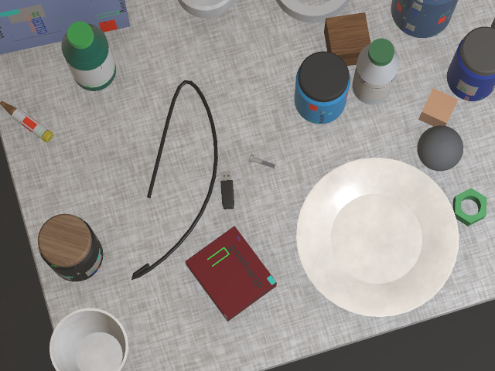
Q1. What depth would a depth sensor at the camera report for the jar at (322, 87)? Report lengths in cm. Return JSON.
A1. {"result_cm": 151}

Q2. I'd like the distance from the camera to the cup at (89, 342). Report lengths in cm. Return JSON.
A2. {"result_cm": 155}

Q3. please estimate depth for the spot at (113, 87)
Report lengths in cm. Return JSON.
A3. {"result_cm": 162}

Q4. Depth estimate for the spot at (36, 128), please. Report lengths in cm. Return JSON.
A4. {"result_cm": 160}

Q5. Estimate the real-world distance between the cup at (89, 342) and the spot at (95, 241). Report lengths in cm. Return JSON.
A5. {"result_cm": 14}

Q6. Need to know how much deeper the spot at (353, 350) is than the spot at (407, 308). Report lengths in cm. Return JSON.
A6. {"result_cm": 68}

